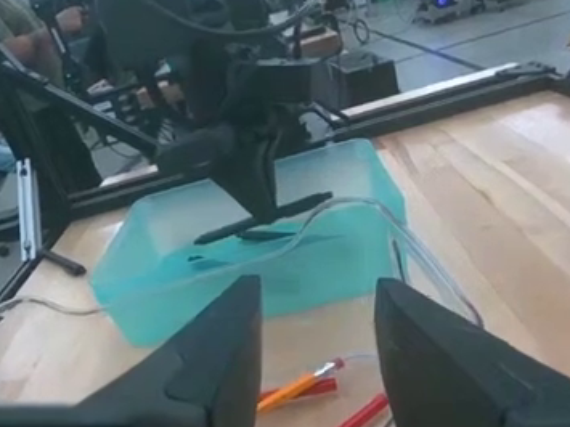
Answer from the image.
Operator: Need to know if the spot at pixel (21, 392) is further from the camera than the spot at pixel (24, 188). (yes/no)
Robot: no
Operator: Need to know if the spot at pixel (442, 219) is further from the camera than the spot at pixel (427, 344). (yes/no)
Robot: yes
Operator: Need to know if the spot at pixel (281, 111) is further from the camera than the spot at pixel (268, 387). (yes/no)
Robot: yes
Operator: How far from the camera would you say the spot at pixel (124, 236) is? I need it in cm. Tell me briefly.
Robot: It's 46.8 cm away.
